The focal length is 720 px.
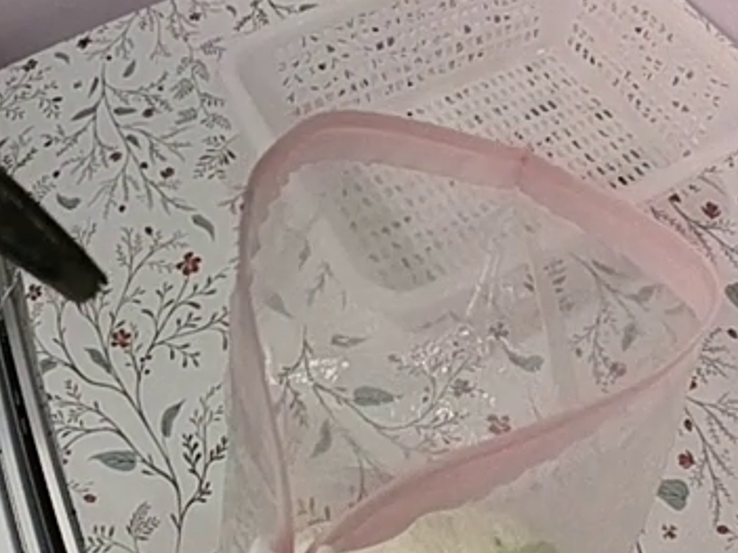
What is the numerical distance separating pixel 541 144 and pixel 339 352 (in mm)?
248

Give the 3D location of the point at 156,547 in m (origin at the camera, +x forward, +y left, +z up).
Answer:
(0.413, 0.128, -0.171)

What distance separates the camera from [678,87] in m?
0.608

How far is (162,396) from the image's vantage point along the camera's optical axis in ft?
1.540

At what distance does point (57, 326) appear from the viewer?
50.2 centimetres

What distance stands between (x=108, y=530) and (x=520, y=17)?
53.1 cm

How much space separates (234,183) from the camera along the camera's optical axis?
0.568m

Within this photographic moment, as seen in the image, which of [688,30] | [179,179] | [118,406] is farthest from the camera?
[179,179]

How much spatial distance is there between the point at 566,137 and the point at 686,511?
12.26 inches

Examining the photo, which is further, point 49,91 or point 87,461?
point 49,91

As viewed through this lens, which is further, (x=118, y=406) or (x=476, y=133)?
(x=476, y=133)

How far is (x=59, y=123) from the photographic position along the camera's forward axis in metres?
0.622

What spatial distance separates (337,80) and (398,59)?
55 millimetres

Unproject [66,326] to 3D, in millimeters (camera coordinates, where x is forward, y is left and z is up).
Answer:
(501, 225, -39)

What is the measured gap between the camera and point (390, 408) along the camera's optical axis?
0.446 metres

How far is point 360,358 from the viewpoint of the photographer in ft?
1.538

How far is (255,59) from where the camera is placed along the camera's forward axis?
50.6cm

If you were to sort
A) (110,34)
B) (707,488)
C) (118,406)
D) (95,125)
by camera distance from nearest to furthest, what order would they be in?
1. (707,488)
2. (118,406)
3. (95,125)
4. (110,34)

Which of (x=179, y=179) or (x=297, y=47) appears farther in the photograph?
(x=179, y=179)

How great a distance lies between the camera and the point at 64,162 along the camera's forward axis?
59.3 cm

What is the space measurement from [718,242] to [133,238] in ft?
1.510

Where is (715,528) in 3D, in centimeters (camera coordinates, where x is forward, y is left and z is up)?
(40.5, -22.6, -15.8)

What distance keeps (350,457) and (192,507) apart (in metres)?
0.105
